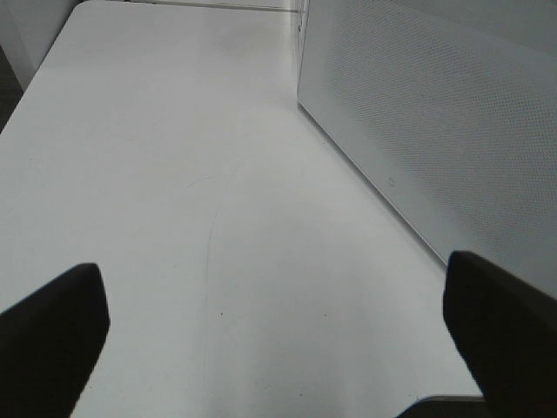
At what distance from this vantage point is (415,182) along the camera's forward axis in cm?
40.1

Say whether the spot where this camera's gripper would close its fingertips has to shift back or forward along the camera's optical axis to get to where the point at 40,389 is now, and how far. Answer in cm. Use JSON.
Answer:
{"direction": "back", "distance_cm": 3.1}

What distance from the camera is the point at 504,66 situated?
0.28 meters

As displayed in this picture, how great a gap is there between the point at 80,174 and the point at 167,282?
16.5 centimetres

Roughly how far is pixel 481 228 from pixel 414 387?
5.37 inches

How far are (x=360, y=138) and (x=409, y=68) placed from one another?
0.11 metres

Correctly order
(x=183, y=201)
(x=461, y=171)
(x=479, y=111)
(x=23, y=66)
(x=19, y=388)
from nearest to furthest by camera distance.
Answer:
1. (x=19, y=388)
2. (x=479, y=111)
3. (x=461, y=171)
4. (x=183, y=201)
5. (x=23, y=66)

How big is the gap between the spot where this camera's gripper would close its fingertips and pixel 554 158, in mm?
236

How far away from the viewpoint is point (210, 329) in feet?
1.18

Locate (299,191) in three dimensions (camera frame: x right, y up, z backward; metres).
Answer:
(0.025, -0.001, -0.460)

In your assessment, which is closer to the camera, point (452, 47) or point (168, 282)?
point (452, 47)

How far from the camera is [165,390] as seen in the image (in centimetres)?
32.7

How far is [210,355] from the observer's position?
0.34 metres

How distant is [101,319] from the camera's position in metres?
0.12

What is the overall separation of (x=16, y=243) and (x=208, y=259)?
0.579 ft

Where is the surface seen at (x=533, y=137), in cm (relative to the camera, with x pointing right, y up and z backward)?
(16.5, 3.4, -27.9)

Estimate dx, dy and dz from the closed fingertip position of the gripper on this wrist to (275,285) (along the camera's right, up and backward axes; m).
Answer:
(-0.001, -0.054, -0.267)

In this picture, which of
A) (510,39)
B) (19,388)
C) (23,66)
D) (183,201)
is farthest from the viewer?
(23,66)

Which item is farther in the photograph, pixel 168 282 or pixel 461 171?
pixel 168 282

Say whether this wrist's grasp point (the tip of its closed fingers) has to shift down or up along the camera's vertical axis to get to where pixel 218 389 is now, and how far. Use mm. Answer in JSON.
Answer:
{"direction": "down", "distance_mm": 121}

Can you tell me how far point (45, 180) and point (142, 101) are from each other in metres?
0.15

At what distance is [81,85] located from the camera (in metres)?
0.55

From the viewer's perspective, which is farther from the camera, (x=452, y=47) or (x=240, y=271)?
(x=240, y=271)

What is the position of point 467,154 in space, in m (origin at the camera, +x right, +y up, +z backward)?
(0.146, 0.027, -0.332)

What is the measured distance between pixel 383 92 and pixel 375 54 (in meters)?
0.03

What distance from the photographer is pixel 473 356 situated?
10.8 centimetres

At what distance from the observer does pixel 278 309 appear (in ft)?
1.23
